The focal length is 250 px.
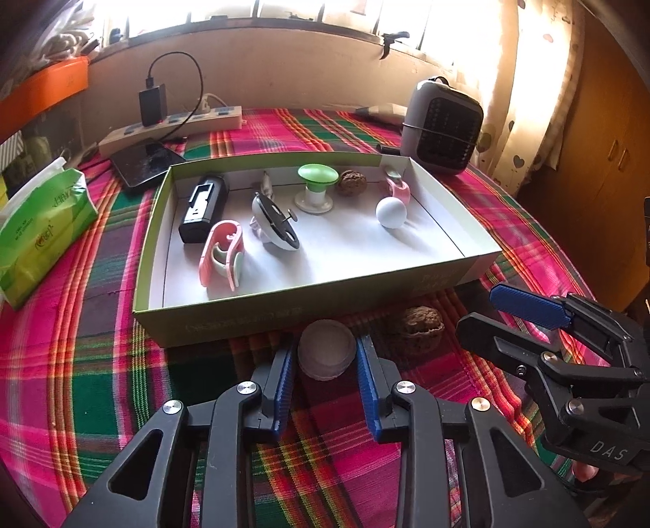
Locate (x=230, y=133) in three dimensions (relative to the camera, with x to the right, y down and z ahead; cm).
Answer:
(-14.1, -21.4, 31.0)

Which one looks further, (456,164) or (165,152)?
(456,164)

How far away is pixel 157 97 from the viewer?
244mm

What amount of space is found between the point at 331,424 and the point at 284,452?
26 mm

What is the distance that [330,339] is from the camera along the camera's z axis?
4.56 inches

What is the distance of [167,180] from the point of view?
0.515 feet

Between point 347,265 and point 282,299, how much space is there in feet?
0.234

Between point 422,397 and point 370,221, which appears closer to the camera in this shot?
point 422,397

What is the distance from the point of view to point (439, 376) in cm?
12.8

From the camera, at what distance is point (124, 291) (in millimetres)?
127

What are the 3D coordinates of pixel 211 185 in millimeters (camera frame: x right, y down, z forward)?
(-87, -70, 169)

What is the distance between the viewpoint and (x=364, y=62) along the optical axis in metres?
0.421

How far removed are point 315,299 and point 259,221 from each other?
0.203 feet

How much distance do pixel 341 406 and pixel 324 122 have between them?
459mm

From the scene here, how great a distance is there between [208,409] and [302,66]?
0.598 m

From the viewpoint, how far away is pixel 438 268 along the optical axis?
0.457ft

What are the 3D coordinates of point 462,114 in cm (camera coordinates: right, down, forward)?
(18.4, -21.6, 24.5)

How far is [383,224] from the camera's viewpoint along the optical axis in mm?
203

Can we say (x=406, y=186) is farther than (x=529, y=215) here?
No

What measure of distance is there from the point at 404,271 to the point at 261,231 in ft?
0.329

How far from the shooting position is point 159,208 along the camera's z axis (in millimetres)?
137

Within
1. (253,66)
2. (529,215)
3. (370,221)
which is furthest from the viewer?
(253,66)

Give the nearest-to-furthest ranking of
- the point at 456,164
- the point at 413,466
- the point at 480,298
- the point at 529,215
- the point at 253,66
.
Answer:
the point at 413,466, the point at 480,298, the point at 456,164, the point at 529,215, the point at 253,66
